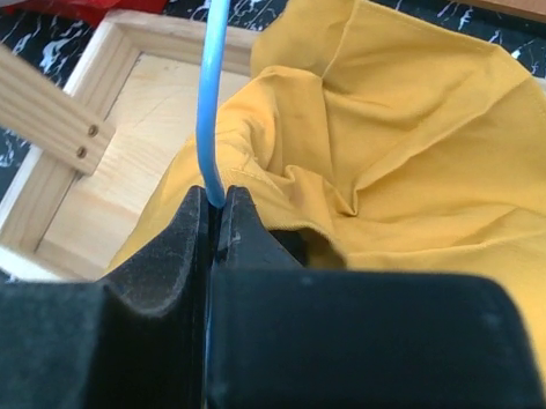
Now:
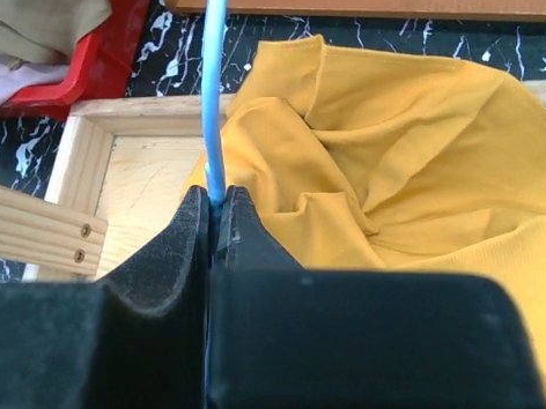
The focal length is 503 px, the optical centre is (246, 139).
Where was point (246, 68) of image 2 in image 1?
[280, 13]
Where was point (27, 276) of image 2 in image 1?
[28, 162]
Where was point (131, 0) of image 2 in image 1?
out of view
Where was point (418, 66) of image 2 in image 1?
[447, 41]
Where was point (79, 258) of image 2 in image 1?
[81, 154]
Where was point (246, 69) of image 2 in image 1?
[279, 13]
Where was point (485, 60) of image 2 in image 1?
[513, 57]
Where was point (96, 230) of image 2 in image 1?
[103, 134]
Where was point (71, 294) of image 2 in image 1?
on the gripper
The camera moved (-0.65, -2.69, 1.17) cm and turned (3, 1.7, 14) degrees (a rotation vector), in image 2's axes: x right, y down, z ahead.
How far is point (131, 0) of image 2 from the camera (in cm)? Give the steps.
In image 1: out of view, so can't triangulate
Depth ≈ 48.5 cm
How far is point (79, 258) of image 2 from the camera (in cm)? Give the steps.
In image 1: (81, 154)
Lens distortion: small
With the camera's turn undone = (81, 154) rotated by (-3, -1.7, -14) degrees = (75, 222)
Parallax in y = 222 − 258 = -36 px
Pixels from centre = 222 − 139 = 83 px
Depth = (focal length × move down − pixels from centre × move ahead) ÷ parallax = (503 × (-2.69) − 83 × 1.17) ÷ (-36) = (-1353.07 − 97.11) ÷ (-36) = -1450.18 ÷ (-36) = 40.3 cm
